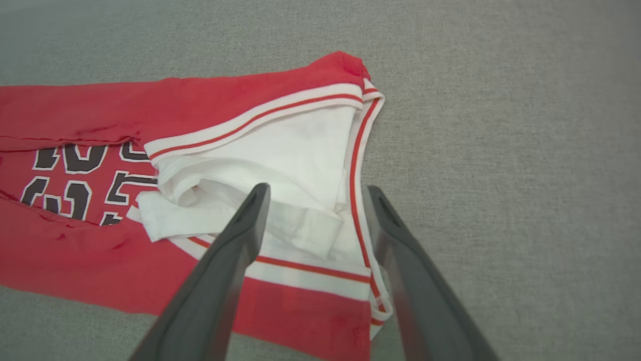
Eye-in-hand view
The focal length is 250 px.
### What's farther from the viewpoint: point (291, 65) or point (573, 333)?
point (291, 65)

### Which of point (194, 135) and point (155, 213) is at the front, depth-wise?
point (155, 213)

### Estimate the camera's range to point (323, 87).
6.3 inches

### i need the depth for point (184, 196)
5.8 inches

